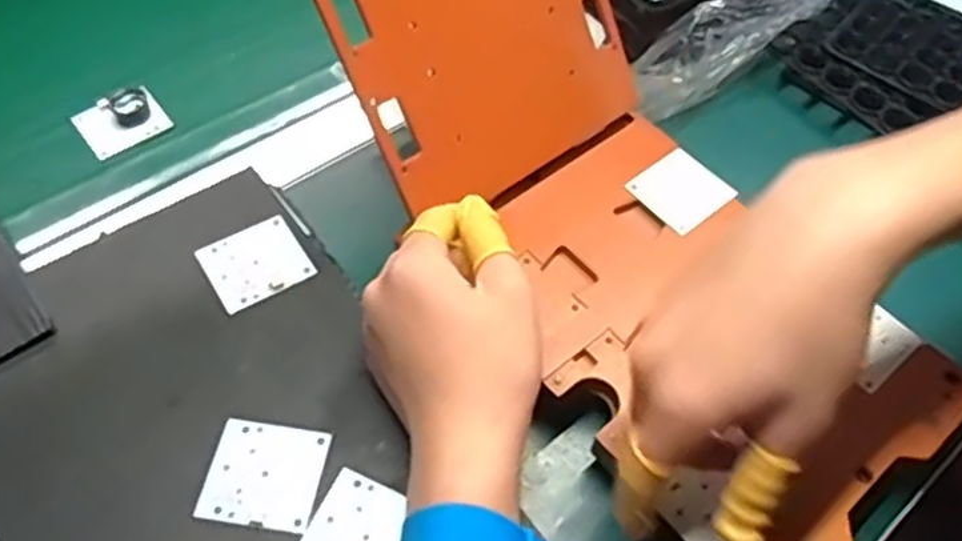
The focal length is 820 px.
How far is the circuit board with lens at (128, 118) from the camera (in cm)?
50.8
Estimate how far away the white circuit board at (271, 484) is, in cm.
35.3
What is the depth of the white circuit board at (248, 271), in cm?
42.2
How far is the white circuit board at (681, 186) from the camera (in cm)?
46.1
